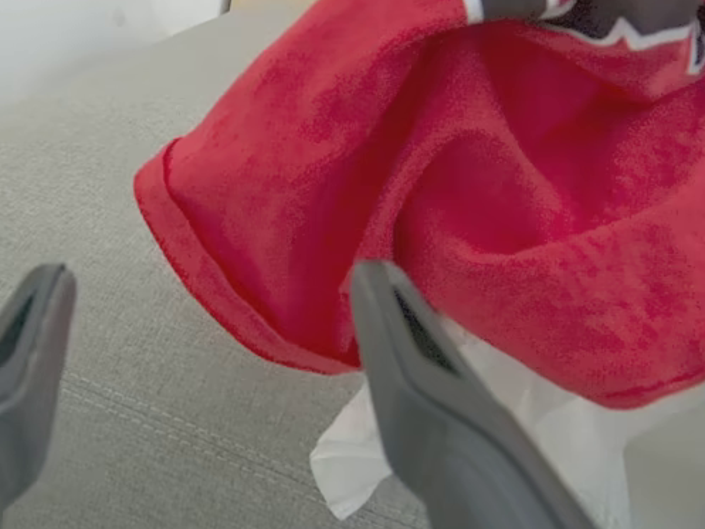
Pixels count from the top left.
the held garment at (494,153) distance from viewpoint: 17.8 cm
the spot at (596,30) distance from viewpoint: 17.6 cm
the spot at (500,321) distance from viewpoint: 18.3 cm
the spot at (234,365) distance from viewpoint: 36.2 cm
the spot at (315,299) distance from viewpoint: 20.5 cm
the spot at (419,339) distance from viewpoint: 9.6 cm
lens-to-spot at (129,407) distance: 34.0 cm
